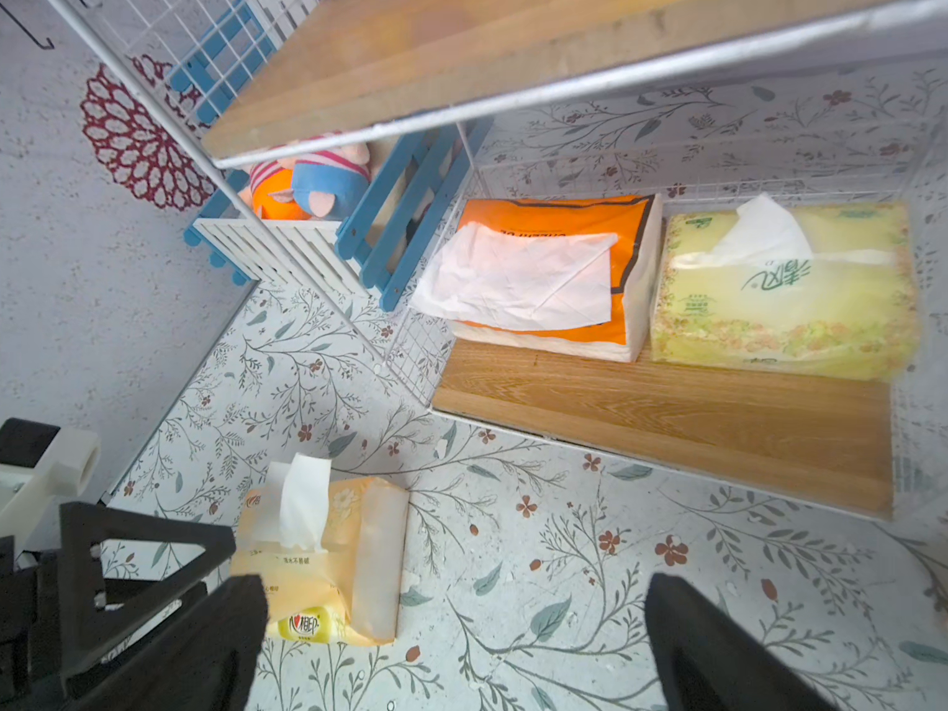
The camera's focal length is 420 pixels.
Does the TCP fall short of the orange tissue pack near 565,217 after 15 inches along its heading? (yes/no) Answer: no
Horizontally speaking, is the orange tissue pack near 565,217 right of the tool tip? (yes/no) Answer: yes
Should the gripper go up or down in the onboard camera view so it's aimed squarely at the orange tissue pack near 565,217? Answer: up
